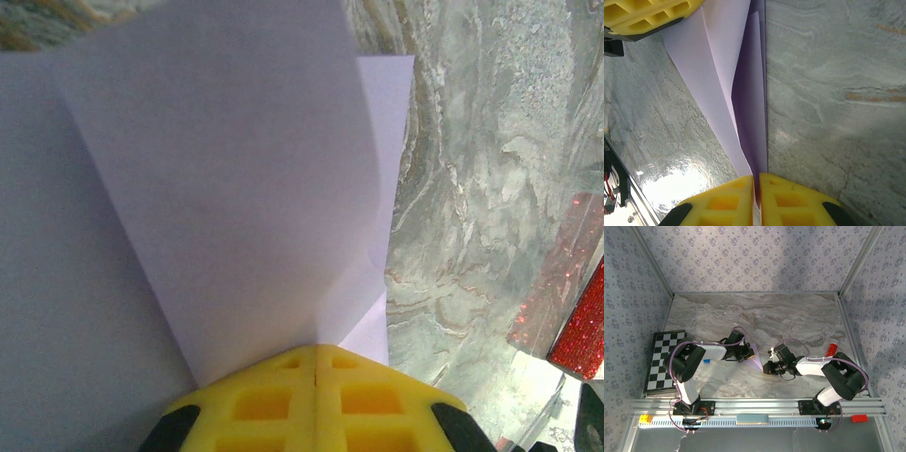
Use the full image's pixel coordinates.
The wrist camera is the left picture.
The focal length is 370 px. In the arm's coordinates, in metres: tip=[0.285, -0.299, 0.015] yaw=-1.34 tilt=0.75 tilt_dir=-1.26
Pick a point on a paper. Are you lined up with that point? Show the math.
Paper: pixel (236, 170)
Going straight down, the gripper lands at: (308, 363)
Error right in the image ~ -0.017 m
Error up in the image ~ 0.053 m
Image right, in the arm's axes = (cos(yaw), sin(yaw)) = (cos(-1.34), sin(-1.34)) = (0.229, -0.973)
Image up, in the arm's axes = (-sin(yaw), cos(yaw)) = (0.973, 0.229)
Move = error right * image right + error up * image up = -0.017 * (0.229, -0.973) + 0.053 * (0.973, 0.229) = (0.048, 0.029) m
Goal = tip + move = (0.285, -0.299) + (0.048, 0.029) = (0.333, -0.270) m
Distance to move = sqrt(0.048**2 + 0.029**2) = 0.056 m
Lined up (within 0.02 m)? 0.056 >= 0.02, so no
